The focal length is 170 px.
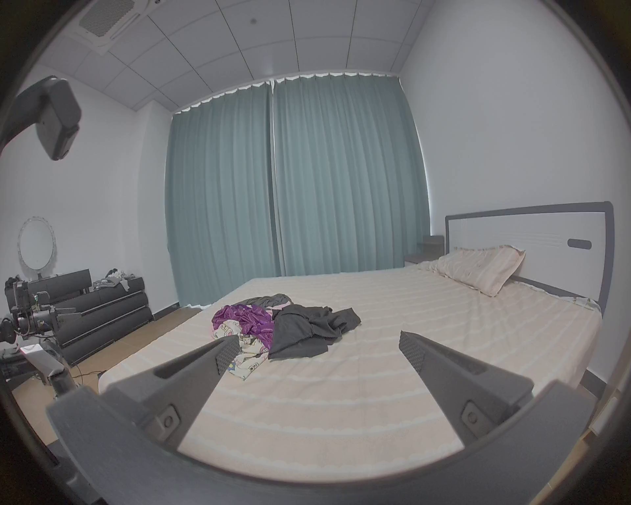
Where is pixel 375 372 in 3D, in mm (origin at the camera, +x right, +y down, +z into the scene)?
(157, 312, 373)

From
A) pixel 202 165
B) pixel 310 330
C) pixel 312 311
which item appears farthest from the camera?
pixel 202 165

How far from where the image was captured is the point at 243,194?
1752 millimetres

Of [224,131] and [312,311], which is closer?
[312,311]

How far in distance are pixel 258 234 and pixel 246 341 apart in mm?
1445

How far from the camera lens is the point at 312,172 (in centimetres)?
169.9

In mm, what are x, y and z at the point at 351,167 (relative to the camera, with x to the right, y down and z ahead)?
(393, -906, 1683)

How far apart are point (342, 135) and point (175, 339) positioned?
2186 mm

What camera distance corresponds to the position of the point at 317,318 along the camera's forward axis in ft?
1.91

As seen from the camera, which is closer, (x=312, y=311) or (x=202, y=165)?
(x=312, y=311)

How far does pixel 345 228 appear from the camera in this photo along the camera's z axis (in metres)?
1.76

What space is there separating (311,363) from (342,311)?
30.7cm

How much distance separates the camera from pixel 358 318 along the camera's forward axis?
62.6cm

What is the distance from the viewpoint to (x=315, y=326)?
0.56 m

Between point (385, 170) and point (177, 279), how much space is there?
2944mm

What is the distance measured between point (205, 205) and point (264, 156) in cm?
91.3

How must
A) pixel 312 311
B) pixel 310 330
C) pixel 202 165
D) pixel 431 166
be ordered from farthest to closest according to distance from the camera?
pixel 202 165, pixel 431 166, pixel 312 311, pixel 310 330

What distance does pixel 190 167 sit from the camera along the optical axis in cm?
172.3

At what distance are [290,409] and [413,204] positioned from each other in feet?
6.75

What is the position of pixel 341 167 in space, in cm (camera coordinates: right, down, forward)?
(28.6, -90.2, 168.5)

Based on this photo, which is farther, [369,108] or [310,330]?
[369,108]

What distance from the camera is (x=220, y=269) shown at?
1.89 meters

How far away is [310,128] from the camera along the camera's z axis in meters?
1.64
